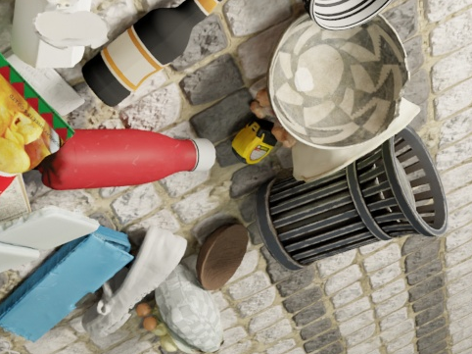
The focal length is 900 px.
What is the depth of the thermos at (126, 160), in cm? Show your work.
Edge pixels: (38, 166), (215, 156)
True span across the line of sight: about 22.3 cm
Span in the image = sqrt((215 - 38)^2 + (166 - 156)^2) = 177 px
Depth = focal length * true span / span in the image = 900 * 22.3 / 177 = 113.4 cm
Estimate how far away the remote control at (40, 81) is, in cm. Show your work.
Edge pixels: (12, 54), (70, 112)
True span across the line of sight: about 9.3 cm
Span in the image = sqrt((70 - 12)^2 + (112 - 54)^2) = 82 px
Depth = focal length * true span / span in the image = 900 * 9.3 / 82 = 102.1 cm
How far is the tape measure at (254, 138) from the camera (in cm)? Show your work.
Edge pixels: (235, 153), (272, 122)
True span across the line of sight: about 6.5 cm
Span in the image = sqrt((272 - 235)^2 + (153 - 122)^2) = 48 px
Depth = focal length * true span / span in the image = 900 * 6.5 / 48 = 121.9 cm
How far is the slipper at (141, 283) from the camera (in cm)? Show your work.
Edge pixels: (173, 233), (92, 338)
True span across the line of sight: about 20.2 cm
Span in the image = sqrt((173 - 92)^2 + (338 - 233)^2) = 133 px
Depth = focal length * true span / span in the image = 900 * 20.2 / 133 = 136.7 cm
